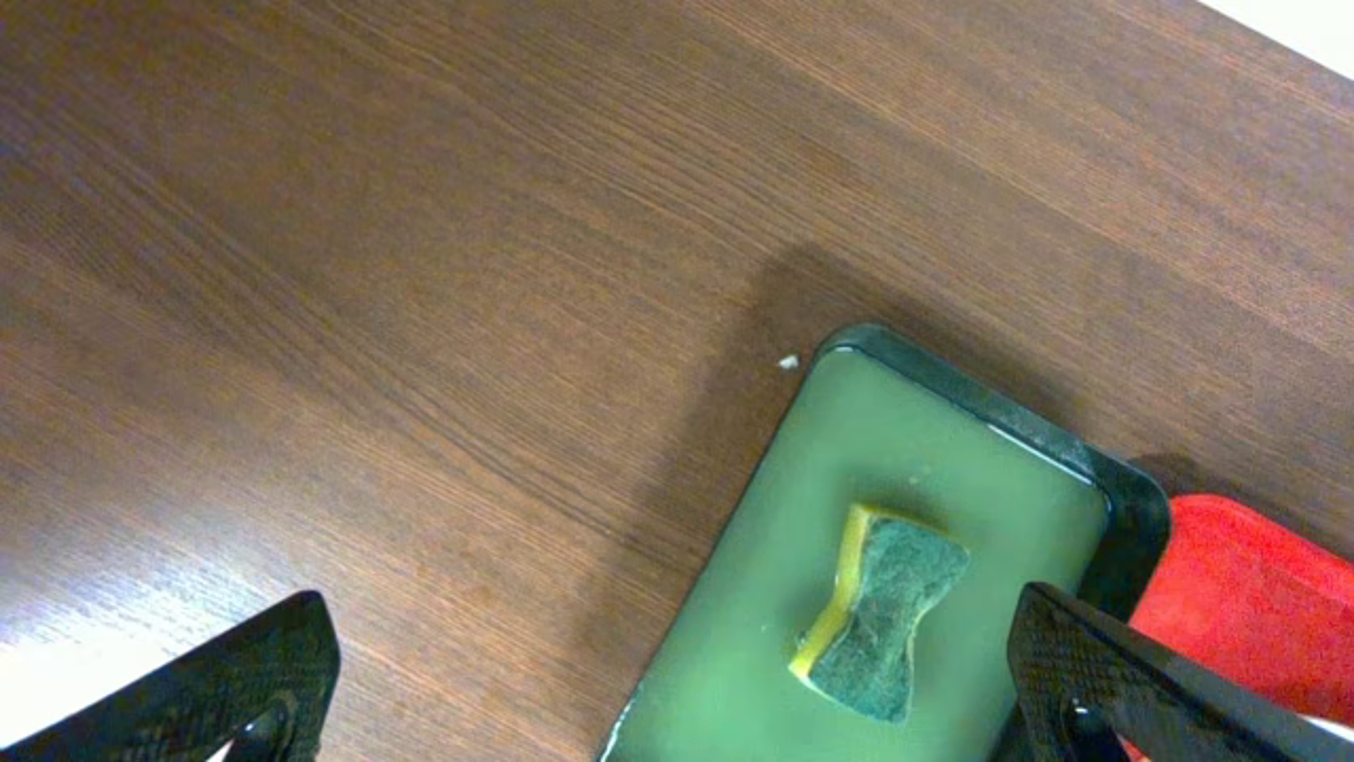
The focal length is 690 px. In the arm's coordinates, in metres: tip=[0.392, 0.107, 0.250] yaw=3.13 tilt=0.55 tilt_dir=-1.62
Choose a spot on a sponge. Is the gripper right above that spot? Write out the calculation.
Sponge: at (900, 564)
Spot straight below the gripper: (662, 497)
Error right in the image ≈ 0.115 m
Error up in the image ≈ -0.029 m
Image right, in the arm's axes = (cos(yaw), sin(yaw)) = (cos(3.13), sin(3.13)) = (-1.000, 0.012)
Image up, in the arm's axes = (-sin(yaw), cos(yaw)) = (-0.012, -1.000)
Move = error right × image right + error up × image up = 0.115 × (-1.000, 0.012) + (-0.029) × (-0.012, -1.000) = (-0.115, 0.030) m
Target = tip + move = (0.392, 0.107) + (-0.115, 0.030) = (0.277, 0.137) m
Distance to move = √((-0.115)² + 0.030²) = 0.119 m
Lined up (within 0.02 m)? 0.119 ≥ 0.02, so no
